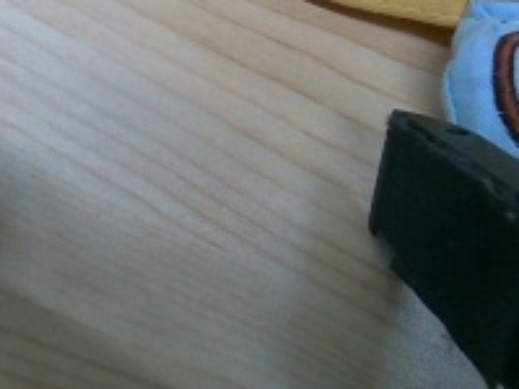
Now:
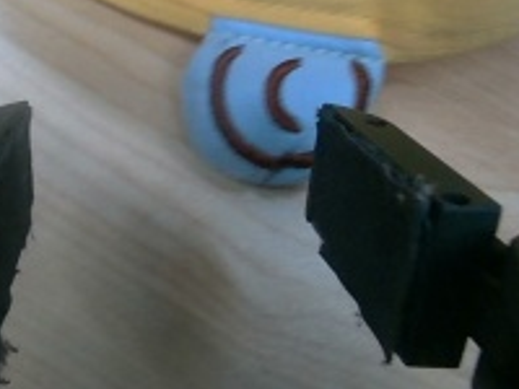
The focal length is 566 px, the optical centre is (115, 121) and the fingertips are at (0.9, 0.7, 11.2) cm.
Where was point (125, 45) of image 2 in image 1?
[341, 45]
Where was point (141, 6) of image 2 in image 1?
out of view
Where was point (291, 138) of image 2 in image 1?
out of view
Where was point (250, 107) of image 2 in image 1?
out of view
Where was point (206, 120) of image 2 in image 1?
[494, 125]
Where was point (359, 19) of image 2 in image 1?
out of view
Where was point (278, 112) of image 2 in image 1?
out of view
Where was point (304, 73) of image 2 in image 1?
out of view
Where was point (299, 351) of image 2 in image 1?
out of view
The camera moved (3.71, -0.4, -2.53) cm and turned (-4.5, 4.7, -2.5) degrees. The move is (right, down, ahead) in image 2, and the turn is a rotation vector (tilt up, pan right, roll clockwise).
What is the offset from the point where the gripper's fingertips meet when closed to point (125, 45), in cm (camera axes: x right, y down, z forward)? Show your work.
In image 1: (341, 45)
Lens distortion: small
Corrected for the turn = (341, 45) rotated by (4.5, -4.7, 2.5) degrees = (295, 11)
Shift in x = 295 − 125 = 170 px
Pixels from centre = 295 − 115 = 180 px
Depth = (focal length × move right − pixels from centre × move ahead) ÷ shift = (566 × 3.71 − 180 × (-2.53)) ÷ 170 = (2099.86 − (-455.4)) ÷ 170 = 2555.26 ÷ 170 = 15.0 cm
Right of the camera = (x − centre x) × depth ÷ focal length = (125 − 115) × 15.0 ÷ 566 = 0.3 cm
Down from the camera = (y − centre y) × depth ÷ focal length = (45 − 121) × 15.0 ÷ 566 = -2.0 cm
From the fingertips = (right, down, depth) − fingertips = (0.3, -2.0, 15.0) − (0.9, 0.7, 11.2) = (-0.6, -2.7, 3.8) cm
Between the fingers? no
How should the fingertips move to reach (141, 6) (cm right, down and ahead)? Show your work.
In image 1: out of view, so can't triangulate
Estimated depth ≈ 14.5 cm
Right of the camera = (x − centre x) × depth ÷ focal length = (141 − 115) × 14.5 ÷ 566 = 0.7 cm
Down from the camera = (y − centre y) × depth ÷ focal length = (6 − 121) × 14.5 ÷ 566 = -2.9 cm
From the fingertips = (right, down, depth) − fingertips = (0.7, -2.9, 14.5) − (0.9, 0.7, 11.2) = (-0.2, -3.6, 3.3) cm
Between the fingers? no
